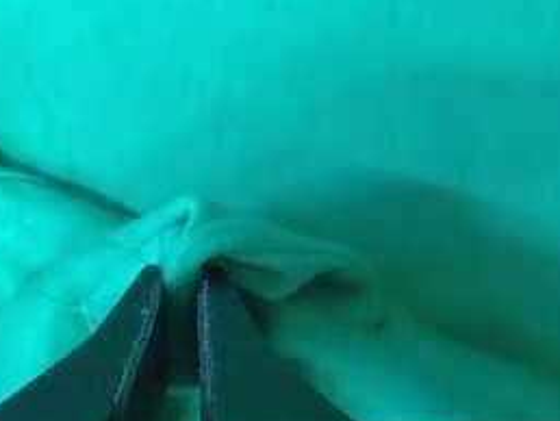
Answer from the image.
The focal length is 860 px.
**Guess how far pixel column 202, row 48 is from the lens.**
20.3 centimetres

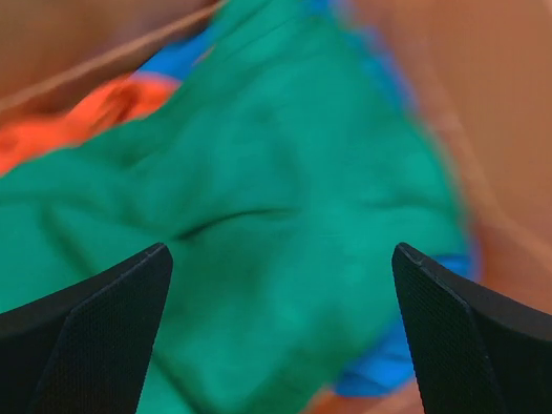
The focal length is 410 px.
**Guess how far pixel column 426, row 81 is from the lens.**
22.9 centimetres

